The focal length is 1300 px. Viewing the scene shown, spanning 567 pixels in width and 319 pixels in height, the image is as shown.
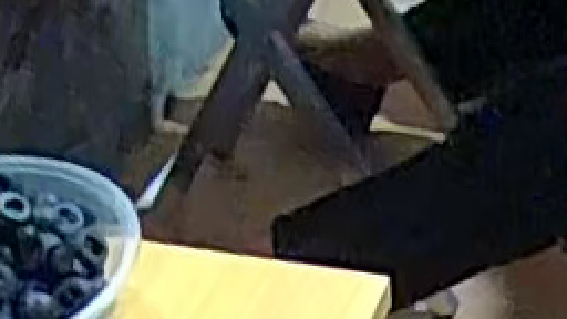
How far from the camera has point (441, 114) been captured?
1.56m

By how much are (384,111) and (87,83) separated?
35.7 cm

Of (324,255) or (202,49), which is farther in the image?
(202,49)

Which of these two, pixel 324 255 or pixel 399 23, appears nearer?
pixel 324 255

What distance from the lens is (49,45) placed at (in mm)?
1376

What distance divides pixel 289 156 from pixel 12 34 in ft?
1.46

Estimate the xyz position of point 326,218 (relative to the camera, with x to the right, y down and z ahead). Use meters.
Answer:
(0.039, 0.053, 1.180)

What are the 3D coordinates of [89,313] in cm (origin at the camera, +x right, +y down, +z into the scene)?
(-7.1, 5.7, 47.6)

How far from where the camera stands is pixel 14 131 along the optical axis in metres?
1.34

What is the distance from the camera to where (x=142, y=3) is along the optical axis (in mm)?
1496

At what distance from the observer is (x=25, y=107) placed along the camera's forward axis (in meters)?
1.36

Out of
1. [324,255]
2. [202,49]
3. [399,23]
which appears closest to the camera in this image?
[324,255]

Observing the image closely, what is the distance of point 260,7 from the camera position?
4.681 feet

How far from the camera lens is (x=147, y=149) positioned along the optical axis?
1.58 meters

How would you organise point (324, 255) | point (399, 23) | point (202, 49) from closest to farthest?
point (324, 255), point (399, 23), point (202, 49)

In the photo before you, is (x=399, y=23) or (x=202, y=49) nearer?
(x=399, y=23)

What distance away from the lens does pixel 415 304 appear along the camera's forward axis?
1.25 meters

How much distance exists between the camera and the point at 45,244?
0.49 meters

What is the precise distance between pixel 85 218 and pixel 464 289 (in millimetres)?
761

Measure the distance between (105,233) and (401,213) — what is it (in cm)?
67.4

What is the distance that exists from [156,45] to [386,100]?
28.2cm

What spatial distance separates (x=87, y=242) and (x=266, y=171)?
1.14m

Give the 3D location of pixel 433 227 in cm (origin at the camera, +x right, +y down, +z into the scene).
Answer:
(13.5, 6.1, 119.5)
